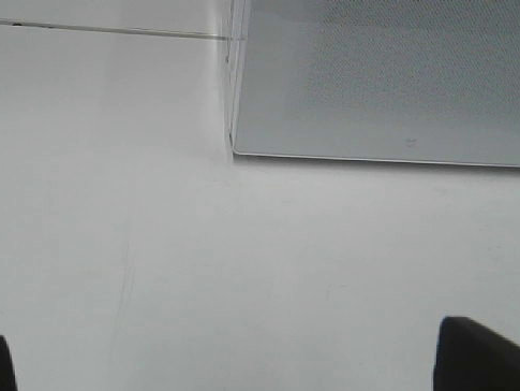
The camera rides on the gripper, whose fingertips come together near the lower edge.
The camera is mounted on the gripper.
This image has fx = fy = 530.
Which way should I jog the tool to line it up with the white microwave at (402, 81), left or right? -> right
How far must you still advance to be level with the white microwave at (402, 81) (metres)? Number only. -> 0.382
